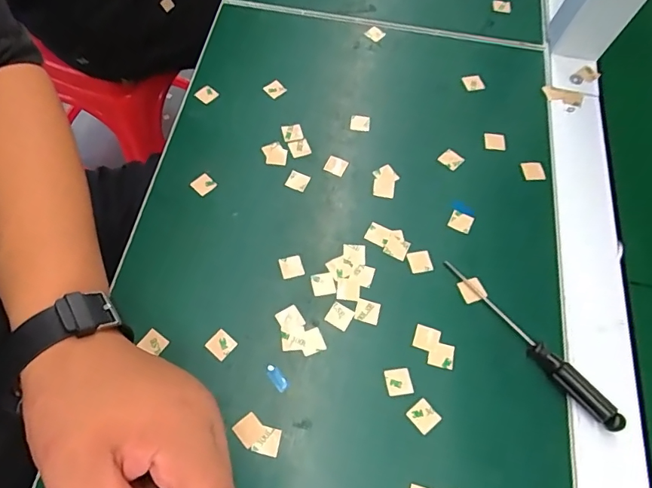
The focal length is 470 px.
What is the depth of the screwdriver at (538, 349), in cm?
29.3
